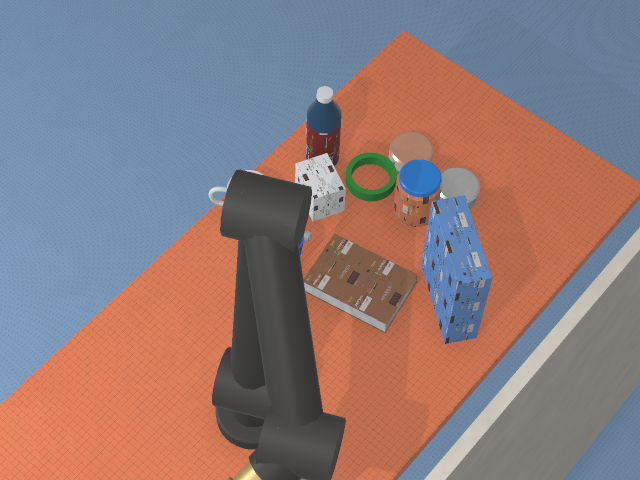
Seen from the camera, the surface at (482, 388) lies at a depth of 3.08 meters.
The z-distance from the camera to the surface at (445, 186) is 2.46 meters.
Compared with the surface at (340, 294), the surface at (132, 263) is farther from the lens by 0.91 meters.
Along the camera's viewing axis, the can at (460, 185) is 2.46 meters out.
